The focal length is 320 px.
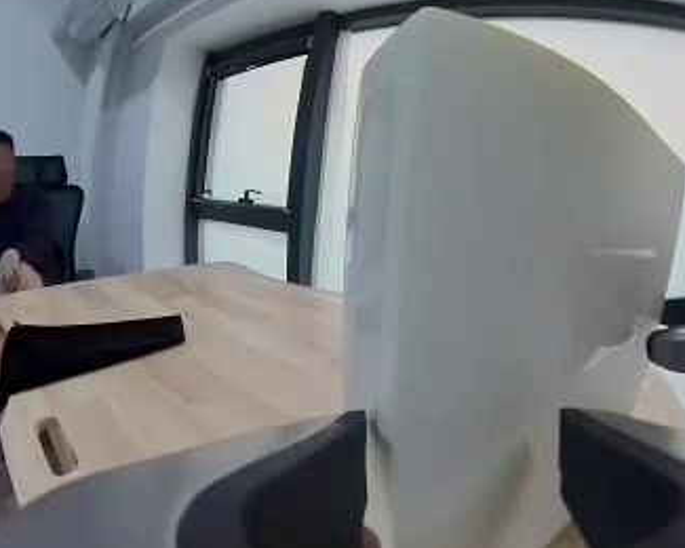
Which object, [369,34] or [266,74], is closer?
[369,34]

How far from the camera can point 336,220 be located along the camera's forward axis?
1.391 metres

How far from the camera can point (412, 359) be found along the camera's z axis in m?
0.082

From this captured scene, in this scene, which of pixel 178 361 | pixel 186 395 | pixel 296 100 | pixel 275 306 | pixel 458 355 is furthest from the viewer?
pixel 296 100

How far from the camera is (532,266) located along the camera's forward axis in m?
0.082

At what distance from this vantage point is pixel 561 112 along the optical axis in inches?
2.85

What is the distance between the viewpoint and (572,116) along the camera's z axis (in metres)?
0.073

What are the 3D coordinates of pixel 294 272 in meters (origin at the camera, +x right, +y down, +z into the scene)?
(-0.207, -0.004, 1.431)

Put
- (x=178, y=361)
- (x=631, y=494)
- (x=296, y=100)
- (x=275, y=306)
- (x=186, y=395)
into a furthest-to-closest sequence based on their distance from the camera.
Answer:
(x=296, y=100)
(x=275, y=306)
(x=178, y=361)
(x=186, y=395)
(x=631, y=494)

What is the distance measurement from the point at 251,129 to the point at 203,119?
1.383 feet

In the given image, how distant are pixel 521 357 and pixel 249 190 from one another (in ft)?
5.810

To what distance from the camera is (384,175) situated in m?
0.078

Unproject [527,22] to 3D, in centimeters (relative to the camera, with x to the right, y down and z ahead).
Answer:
(56.4, -89.0, 78.1)

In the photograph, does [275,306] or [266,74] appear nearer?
[275,306]

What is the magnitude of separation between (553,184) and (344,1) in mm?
1455

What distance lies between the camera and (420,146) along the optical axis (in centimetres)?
6.9

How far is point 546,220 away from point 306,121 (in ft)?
4.528

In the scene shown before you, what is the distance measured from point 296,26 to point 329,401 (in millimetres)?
1619

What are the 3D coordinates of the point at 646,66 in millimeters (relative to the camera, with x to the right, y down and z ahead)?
(883, -676, 566)

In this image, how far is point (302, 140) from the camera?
1321 millimetres

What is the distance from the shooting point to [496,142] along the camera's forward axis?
0.071 meters

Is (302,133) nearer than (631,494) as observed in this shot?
No

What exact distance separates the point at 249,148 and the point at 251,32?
1.958 ft
